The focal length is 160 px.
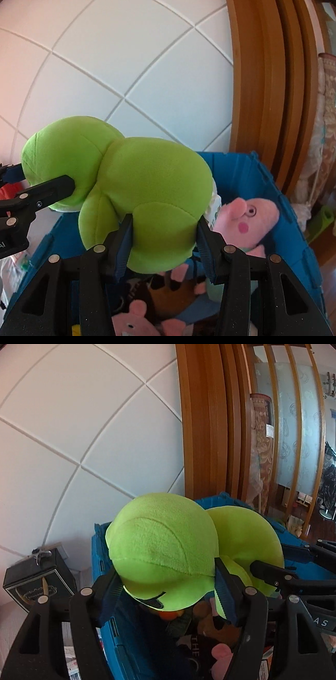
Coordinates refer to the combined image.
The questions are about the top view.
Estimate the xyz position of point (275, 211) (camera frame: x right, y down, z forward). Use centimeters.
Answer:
(17.8, 6.8, 21.3)

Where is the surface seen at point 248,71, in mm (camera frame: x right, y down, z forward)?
(293, -354, 448)

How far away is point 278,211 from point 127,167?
24.9 cm

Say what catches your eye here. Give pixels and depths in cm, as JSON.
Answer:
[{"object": "pink pig plush", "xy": [251, 219], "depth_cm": 21.4}, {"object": "open blue crate", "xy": [287, 207], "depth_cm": 20.9}]

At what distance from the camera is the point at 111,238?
0.272 feet

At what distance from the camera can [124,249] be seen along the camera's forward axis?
8.1 centimetres

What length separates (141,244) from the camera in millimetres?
99

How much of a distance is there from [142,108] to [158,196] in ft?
1.835

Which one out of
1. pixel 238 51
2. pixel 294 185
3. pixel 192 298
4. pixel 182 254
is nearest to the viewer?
pixel 182 254

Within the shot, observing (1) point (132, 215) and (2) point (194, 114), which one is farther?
(2) point (194, 114)

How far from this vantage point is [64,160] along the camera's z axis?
0.105 metres

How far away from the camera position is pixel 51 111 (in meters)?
0.523

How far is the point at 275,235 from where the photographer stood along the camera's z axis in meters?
0.223

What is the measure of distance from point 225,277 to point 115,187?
0.091 metres

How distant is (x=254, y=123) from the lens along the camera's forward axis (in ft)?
1.819

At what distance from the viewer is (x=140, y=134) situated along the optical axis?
2.115 ft

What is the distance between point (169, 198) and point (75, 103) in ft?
2.098

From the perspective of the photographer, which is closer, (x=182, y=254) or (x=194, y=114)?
(x=182, y=254)
